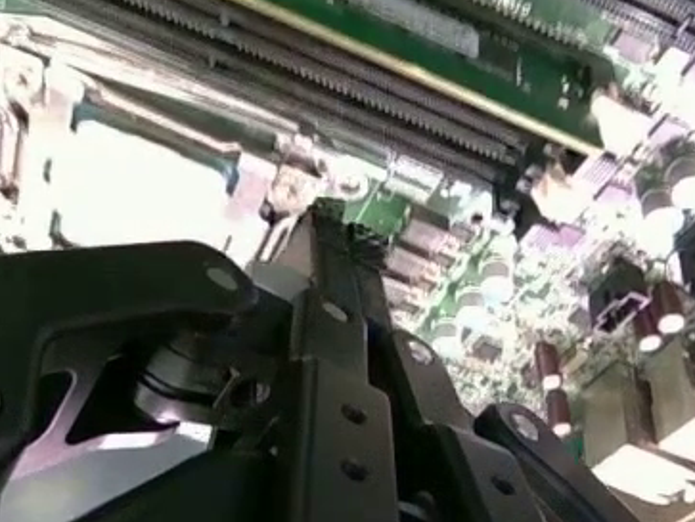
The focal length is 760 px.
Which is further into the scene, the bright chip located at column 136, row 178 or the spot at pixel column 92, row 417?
bright chip located at column 136, row 178
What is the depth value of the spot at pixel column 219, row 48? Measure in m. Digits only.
0.166
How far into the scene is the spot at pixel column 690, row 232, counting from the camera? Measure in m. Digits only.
0.186
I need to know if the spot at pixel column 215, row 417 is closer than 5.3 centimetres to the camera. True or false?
False.
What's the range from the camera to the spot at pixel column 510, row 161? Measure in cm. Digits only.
17.7
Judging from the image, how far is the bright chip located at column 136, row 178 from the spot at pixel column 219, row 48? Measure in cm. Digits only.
4.1
